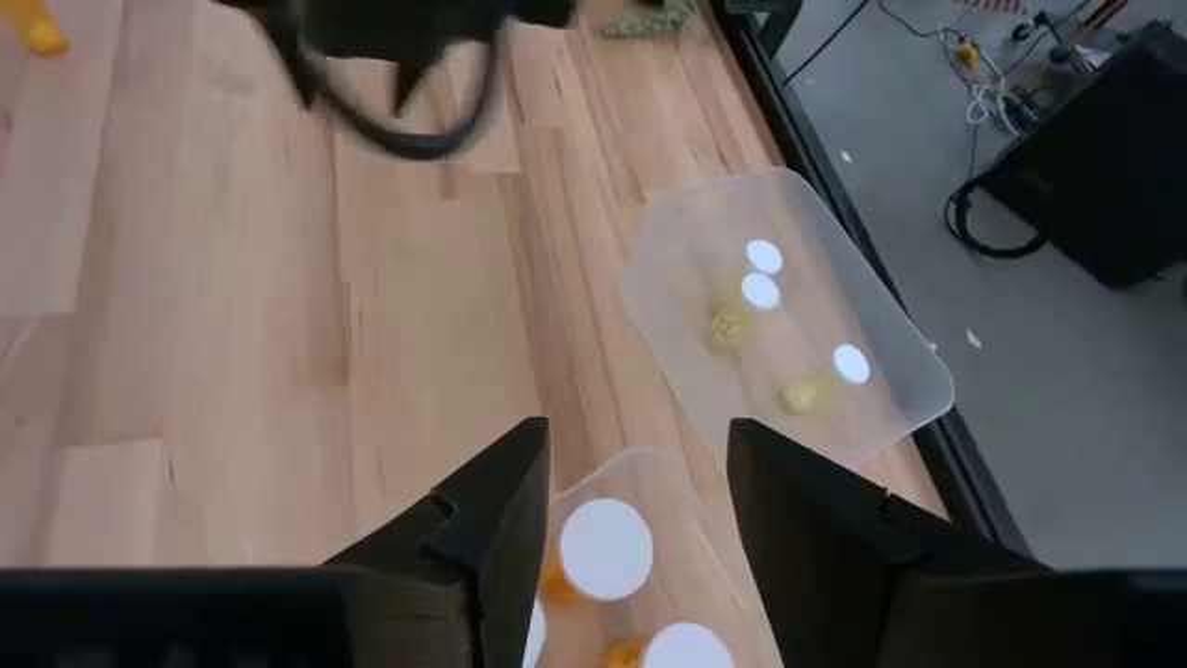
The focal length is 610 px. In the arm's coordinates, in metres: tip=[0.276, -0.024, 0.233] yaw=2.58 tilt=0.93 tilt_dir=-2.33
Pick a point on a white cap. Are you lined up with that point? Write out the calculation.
White cap: at (607, 550)
Going straight down, the gripper lands at: (495, 609)
Gap right in the picture ≈ 0.042 m
Gap up in the picture ≈ 0.018 m
Picture right, in the arm's axes = (cos(yaw), sin(yaw)) = (cos(2.58), sin(2.58)) = (-0.846, 0.533)
Picture up, in the arm's axes = (-sin(yaw), cos(yaw)) = (-0.533, -0.846)
Move = gap right · picture right + gap up · picture up = 0.042 · (-0.846, 0.533) + 0.018 · (-0.533, -0.846) = (-0.045, 0.007) m
New position = tip + move = (0.276, -0.024) + (-0.045, 0.007) = (0.231, -0.017) m
Length of the move = √((-0.045)² + 0.007²) = 0.046 m
Lined up (within 0.02 m)? 0.046 ≥ 0.02, so no
